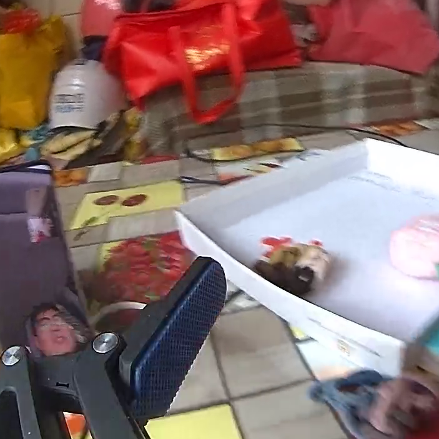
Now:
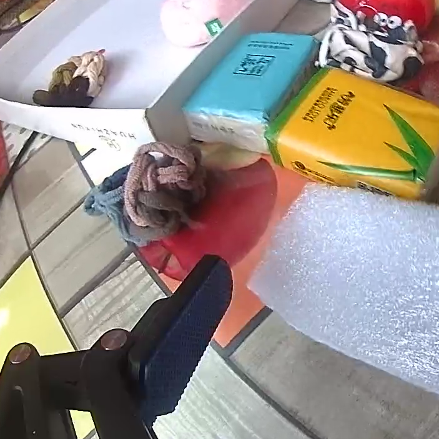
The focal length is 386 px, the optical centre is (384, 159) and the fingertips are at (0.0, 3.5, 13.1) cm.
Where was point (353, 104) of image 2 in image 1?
out of view
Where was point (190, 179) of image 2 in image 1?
[433, 407]
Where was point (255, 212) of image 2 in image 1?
out of view
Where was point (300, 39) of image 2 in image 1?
out of view
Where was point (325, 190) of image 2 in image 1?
out of view
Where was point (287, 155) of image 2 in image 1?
out of view
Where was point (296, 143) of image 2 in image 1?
out of view
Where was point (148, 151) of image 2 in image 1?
[412, 379]
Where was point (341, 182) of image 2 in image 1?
out of view
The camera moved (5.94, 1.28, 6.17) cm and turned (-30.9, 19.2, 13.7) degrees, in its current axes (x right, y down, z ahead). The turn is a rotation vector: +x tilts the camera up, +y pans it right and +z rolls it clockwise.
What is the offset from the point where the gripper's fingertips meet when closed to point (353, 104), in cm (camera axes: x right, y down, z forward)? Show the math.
In image 1: out of view, so can't triangulate
Depth by eye ~ 16.9 cm
Right of the camera = (x - centre x) * depth / focal length = (353 - 384) * 16.9 / 386 = -1.4 cm
Down from the camera = (y - centre y) * depth / focal length = (104 - 159) * 16.9 / 386 = -2.4 cm
Offset = (right, down, depth) - fingertips = (-1.4, -2.4, 16.9) - (0.0, 3.5, 13.1) = (-1.4, -5.9, 3.8) cm
Between the fingers? no
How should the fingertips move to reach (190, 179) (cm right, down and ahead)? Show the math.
In image 1: (433, 407)
Lens distortion: too large to triangulate
Depth by eye ~ 14.7 cm
Right of the camera ~ -8.2 cm
Down from the camera ~ 0.8 cm
Offset = (right, down, depth) - fingertips = (-8.2, 0.8, 14.7) - (0.0, 3.5, 13.1) = (-8.2, -2.7, 1.6) cm
Between the fingers? no
